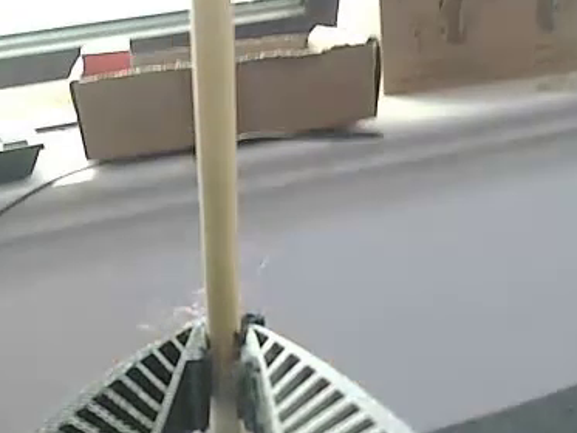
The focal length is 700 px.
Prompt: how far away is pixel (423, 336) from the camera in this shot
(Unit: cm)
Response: 53.3 centimetres

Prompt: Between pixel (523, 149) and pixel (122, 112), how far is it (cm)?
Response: 27.7 centimetres

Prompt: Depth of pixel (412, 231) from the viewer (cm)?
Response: 49.7 centimetres

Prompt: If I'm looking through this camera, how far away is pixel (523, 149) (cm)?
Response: 49.7 centimetres

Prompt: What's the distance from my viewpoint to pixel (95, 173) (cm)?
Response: 39.0 centimetres

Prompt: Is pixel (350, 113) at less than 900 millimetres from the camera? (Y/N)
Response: Y

